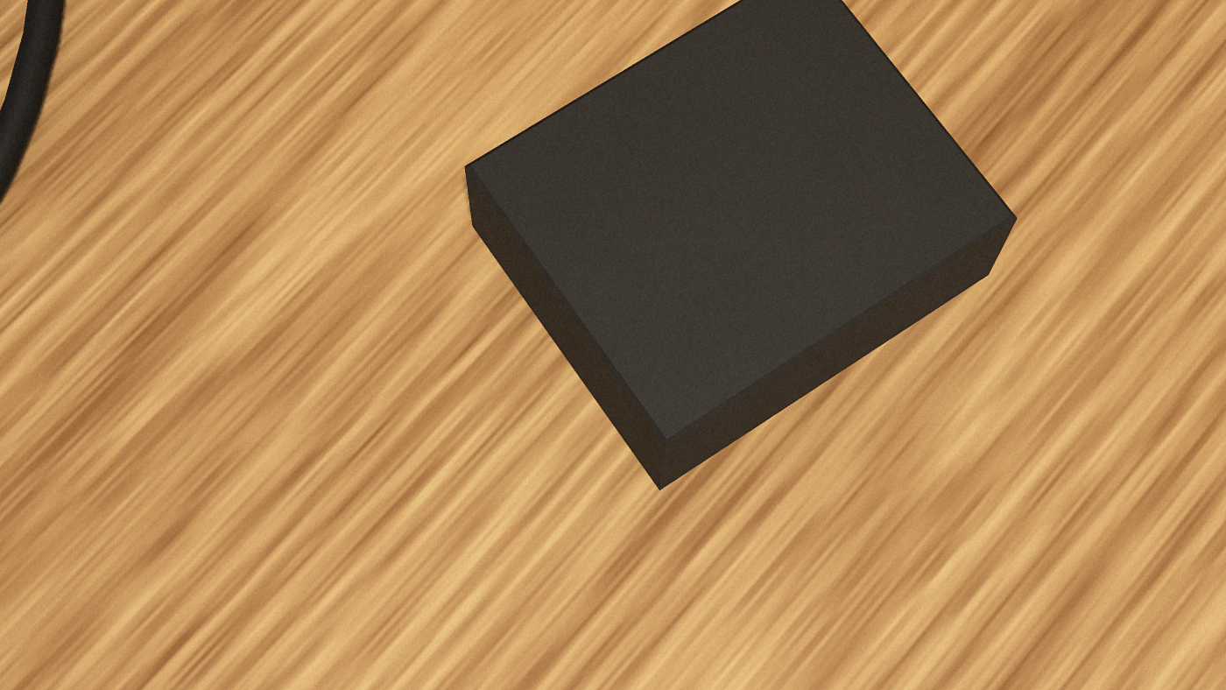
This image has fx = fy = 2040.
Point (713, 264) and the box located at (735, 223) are 0.8 cm apart.
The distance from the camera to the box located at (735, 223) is 33.3 cm.
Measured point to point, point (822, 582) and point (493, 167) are 8.8 cm apart.
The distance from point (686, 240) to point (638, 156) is 1.7 cm.
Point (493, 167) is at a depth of 33.6 cm.
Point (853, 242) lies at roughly 33.2 cm from the camera.
